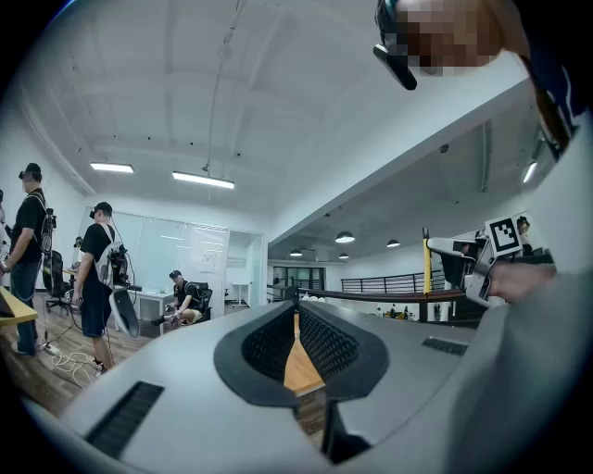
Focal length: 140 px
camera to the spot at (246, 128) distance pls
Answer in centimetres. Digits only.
231.2
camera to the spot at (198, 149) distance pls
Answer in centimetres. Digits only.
254.6
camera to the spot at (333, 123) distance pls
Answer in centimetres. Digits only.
208.9
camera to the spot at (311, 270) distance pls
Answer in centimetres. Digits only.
847.2
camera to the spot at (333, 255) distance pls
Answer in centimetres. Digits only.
766.1
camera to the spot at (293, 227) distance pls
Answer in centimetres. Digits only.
287.1
